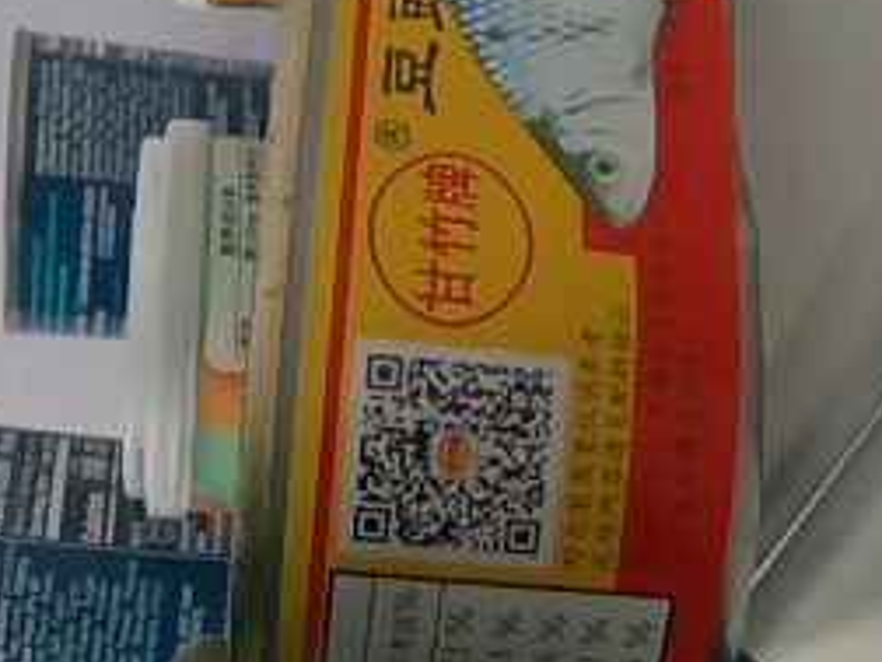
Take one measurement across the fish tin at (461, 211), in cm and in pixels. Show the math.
Real size ≈ 4.1 cm
Edge pixels: (267, 200), (745, 227)
Apparent size = √((745 - 267)² + (227 - 200)²) = 479 px
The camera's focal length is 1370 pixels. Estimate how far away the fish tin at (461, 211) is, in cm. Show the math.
Depth = focal length × real size / apparent size = 1370 × 4.1 / 479 = 11.7 cm
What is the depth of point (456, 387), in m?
0.11
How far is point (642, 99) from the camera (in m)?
0.12
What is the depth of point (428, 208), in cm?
11.4
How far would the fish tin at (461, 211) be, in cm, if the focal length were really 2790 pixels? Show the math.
Depth = focal length × real size / apparent size = 2790 × 4.1 / 479 = 23.9 cm
